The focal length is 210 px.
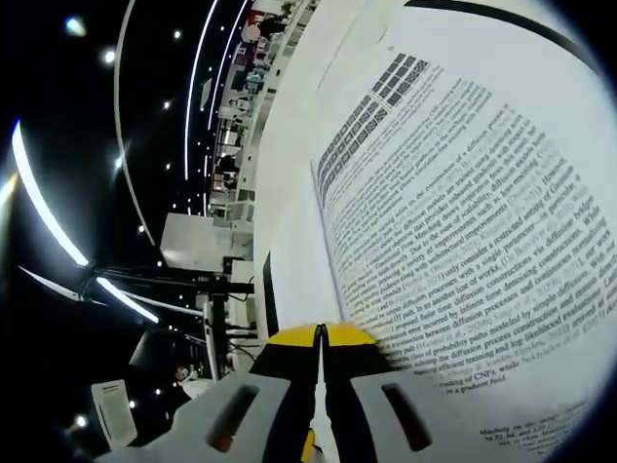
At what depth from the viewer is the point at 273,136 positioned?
1.780 ft

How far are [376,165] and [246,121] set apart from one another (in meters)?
6.211

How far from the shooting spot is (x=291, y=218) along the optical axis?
0.256 m

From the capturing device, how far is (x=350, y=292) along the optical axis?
116 mm

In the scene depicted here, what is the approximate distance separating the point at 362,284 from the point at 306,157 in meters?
0.187

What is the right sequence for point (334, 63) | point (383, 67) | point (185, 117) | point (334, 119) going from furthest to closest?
point (185, 117) > point (334, 63) > point (334, 119) > point (383, 67)

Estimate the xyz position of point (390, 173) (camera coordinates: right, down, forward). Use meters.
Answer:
(0.041, -0.029, 0.094)

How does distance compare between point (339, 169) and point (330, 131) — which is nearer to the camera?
point (339, 169)

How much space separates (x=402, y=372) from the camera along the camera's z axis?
5.5cm

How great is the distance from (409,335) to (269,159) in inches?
21.62

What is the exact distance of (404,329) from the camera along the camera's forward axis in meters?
0.073

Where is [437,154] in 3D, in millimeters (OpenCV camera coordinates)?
(52, -32, 68)

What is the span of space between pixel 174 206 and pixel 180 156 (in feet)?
4.195

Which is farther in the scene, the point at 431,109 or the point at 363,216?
the point at 363,216

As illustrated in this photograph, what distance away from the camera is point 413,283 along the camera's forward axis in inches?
2.91

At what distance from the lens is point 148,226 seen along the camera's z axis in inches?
137.37

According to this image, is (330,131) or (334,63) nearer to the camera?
(330,131)

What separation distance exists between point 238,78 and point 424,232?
600.4 cm

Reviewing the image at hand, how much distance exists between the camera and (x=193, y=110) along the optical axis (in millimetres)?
4170

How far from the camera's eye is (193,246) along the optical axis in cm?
391.3

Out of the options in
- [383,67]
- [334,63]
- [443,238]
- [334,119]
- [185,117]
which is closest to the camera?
[443,238]

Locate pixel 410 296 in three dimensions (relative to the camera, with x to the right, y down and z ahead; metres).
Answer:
(0.042, 0.027, 0.074)

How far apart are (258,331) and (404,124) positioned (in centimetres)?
52.5
